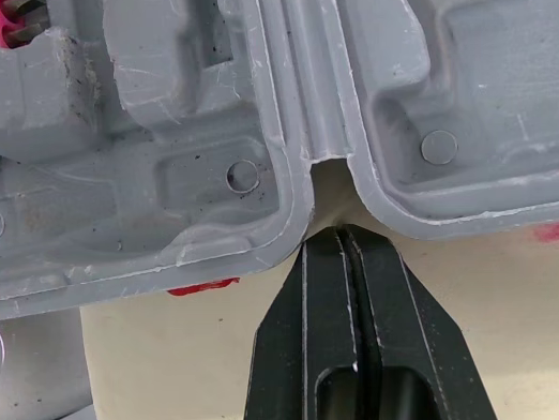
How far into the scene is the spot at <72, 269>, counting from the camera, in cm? 9.2 cm
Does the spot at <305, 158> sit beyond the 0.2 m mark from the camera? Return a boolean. false
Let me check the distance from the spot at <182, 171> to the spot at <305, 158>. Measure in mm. 36 mm
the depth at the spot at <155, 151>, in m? 0.106 m
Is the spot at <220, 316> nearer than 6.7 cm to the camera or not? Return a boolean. false
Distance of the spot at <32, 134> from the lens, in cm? 10.2 cm
